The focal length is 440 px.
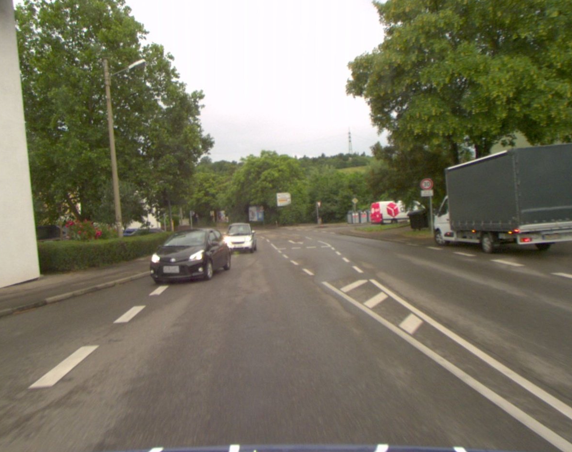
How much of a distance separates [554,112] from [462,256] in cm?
699

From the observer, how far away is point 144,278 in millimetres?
14202

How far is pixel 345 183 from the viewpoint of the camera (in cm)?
7067

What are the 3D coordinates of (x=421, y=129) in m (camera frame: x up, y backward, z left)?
(3.99, -19.00, -5.43)

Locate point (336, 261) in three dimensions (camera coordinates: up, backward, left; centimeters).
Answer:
(-133, -1665, -173)

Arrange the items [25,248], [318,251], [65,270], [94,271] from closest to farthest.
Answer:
1. [25,248]
2. [65,270]
3. [94,271]
4. [318,251]

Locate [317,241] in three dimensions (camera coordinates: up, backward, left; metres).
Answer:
(-1.08, -29.79, -1.89)

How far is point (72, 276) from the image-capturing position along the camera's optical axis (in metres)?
14.8

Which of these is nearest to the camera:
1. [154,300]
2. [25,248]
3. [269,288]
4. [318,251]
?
[154,300]

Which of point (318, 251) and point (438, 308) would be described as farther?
point (318, 251)

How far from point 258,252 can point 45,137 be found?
1623 cm

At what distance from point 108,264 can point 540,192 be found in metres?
15.3

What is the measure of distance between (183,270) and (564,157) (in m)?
11.3

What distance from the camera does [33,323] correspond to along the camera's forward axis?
808 centimetres

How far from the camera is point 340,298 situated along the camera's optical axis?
369 inches

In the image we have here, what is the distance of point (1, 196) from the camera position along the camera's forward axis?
38.5 ft

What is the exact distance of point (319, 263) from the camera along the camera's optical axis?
649 inches

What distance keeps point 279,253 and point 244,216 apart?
58374mm

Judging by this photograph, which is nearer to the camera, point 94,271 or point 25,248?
point 25,248

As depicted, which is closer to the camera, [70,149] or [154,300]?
[154,300]

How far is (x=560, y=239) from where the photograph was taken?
14.0m

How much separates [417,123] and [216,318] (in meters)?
14.5

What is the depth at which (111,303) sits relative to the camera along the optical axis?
9.82m
